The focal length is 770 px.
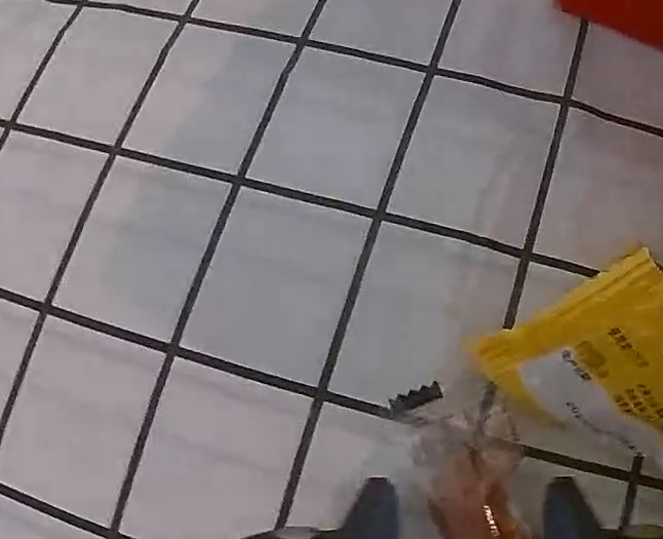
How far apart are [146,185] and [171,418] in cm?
6.3

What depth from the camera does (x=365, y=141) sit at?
20.1 cm

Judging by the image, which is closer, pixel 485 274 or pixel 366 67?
pixel 485 274

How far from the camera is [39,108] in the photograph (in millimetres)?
215

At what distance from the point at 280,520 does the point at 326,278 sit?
2.31 inches

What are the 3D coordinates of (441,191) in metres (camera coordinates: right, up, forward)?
(0.028, 0.020, 0.194)

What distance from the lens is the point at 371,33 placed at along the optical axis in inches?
8.39

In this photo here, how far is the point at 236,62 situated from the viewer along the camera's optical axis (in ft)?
0.701

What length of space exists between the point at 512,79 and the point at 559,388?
94 mm

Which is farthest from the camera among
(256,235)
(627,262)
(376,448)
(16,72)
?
(16,72)

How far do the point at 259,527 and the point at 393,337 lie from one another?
0.179ft

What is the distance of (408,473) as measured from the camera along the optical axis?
0.169 meters

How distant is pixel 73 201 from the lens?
0.202 m

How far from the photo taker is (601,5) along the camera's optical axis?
0.200 m

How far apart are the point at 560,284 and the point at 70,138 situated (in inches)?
5.54

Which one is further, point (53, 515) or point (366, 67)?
point (366, 67)

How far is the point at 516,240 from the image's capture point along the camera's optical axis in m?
0.187

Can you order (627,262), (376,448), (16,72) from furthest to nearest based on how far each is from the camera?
(16,72)
(376,448)
(627,262)

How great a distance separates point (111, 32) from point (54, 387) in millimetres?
108

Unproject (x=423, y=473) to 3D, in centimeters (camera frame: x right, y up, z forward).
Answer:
(2.0, -4.6, 16.9)

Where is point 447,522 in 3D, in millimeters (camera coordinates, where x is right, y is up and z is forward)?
(25, -56, 162)

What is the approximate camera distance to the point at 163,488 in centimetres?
17.3

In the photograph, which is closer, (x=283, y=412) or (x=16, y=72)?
(x=283, y=412)
